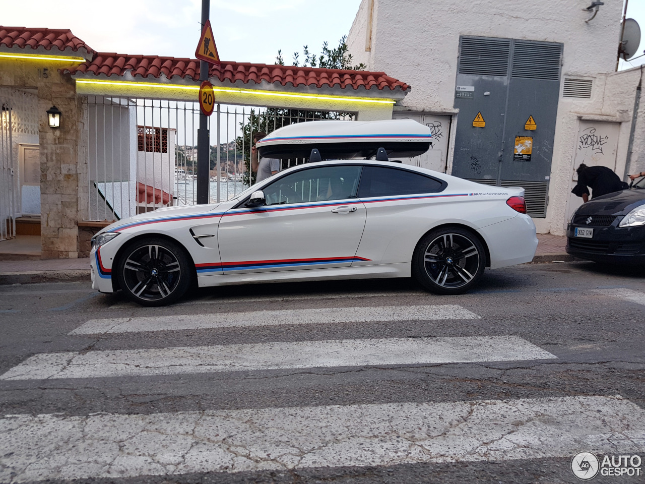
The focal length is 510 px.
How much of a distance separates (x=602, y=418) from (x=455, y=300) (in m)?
2.74

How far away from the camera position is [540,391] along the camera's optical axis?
3.18 m

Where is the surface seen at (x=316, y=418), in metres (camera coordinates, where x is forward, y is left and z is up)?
(2.86, 0.04, -0.98)

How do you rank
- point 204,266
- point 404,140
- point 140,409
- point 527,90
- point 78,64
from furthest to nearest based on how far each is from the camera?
point 527,90, point 78,64, point 404,140, point 204,266, point 140,409

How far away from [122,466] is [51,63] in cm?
906

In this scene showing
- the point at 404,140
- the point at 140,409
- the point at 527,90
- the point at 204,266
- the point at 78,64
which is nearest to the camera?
the point at 140,409

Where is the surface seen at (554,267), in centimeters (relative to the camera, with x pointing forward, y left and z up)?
(795, -360, -40)

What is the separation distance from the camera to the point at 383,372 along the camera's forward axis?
3482 millimetres

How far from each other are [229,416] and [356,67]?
10830mm

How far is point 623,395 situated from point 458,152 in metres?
8.76

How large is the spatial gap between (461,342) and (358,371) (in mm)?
1072

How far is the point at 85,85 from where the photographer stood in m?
9.37

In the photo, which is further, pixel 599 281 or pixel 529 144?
pixel 529 144

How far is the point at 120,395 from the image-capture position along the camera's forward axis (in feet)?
10.5

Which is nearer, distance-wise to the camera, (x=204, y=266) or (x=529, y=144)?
(x=204, y=266)

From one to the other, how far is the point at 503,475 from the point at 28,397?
9.18 ft

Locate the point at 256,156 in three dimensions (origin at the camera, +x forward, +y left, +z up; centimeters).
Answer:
(893, 115, 150)

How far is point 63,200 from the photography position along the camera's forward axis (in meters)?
9.55

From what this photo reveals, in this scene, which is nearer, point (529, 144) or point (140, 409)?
point (140, 409)

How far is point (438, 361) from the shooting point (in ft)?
12.0

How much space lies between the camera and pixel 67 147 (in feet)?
31.1

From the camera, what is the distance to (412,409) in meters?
2.95

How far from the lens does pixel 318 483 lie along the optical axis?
227 cm
